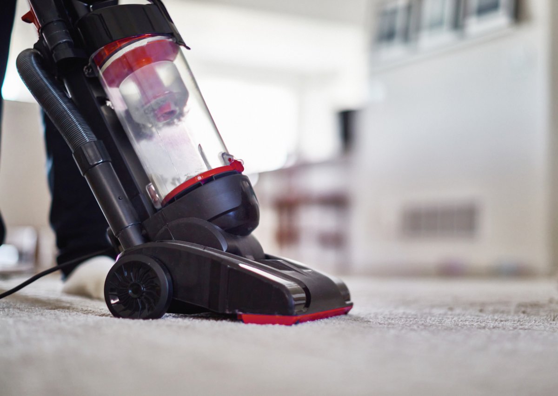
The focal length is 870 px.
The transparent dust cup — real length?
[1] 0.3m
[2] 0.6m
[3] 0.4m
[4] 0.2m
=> 1
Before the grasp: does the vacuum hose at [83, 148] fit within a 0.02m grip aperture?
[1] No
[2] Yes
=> 1
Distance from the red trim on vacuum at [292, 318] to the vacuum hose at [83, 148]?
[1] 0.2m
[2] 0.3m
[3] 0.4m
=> 3
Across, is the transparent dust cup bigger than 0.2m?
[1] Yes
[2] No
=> 2
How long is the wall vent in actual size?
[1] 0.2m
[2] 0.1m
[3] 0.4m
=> 3
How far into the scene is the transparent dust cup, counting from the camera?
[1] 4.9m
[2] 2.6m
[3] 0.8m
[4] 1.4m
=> 4
